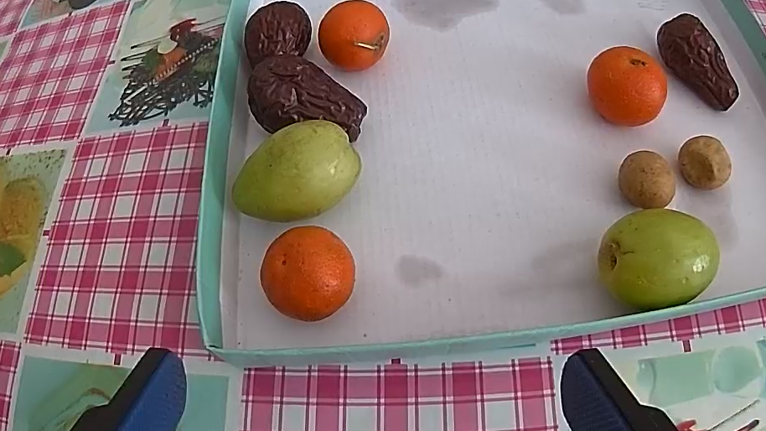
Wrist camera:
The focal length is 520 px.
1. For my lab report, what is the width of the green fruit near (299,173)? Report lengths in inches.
2.0
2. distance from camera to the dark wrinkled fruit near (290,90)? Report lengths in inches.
8.6
